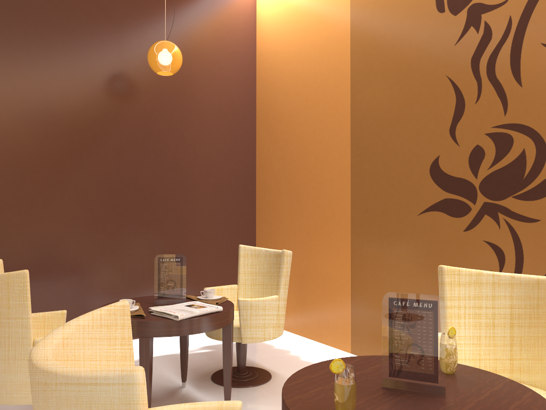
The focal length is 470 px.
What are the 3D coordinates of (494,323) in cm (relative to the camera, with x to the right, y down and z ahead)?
(113, 61, 241)

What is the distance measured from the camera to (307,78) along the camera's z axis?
14.9 ft

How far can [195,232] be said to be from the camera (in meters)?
4.86

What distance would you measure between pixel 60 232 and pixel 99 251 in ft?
1.26

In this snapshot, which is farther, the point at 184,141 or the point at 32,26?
the point at 184,141

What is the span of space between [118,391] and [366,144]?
335 cm

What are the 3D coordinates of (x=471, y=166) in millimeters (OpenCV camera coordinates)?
(1302, -254, 3108)

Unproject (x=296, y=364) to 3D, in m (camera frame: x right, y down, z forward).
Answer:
(0.20, 1.36, 4.05)

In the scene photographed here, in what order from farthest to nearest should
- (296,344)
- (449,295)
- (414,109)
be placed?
(296,344) > (414,109) > (449,295)

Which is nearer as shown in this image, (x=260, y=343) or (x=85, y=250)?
(x=85, y=250)

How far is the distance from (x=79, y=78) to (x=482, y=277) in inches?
142

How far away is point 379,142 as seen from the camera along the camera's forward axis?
149 inches

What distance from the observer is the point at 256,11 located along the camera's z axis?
533 centimetres

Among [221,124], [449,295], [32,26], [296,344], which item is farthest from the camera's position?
[221,124]

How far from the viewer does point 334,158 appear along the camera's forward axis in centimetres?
422

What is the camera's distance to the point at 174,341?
15.6ft

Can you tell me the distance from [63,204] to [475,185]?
329cm

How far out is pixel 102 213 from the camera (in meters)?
4.30

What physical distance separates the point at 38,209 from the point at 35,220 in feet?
0.30

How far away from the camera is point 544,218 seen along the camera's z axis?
2.72 m

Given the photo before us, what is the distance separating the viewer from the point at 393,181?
144 inches

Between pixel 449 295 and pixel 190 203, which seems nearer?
pixel 449 295

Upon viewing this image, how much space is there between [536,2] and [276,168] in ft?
9.11
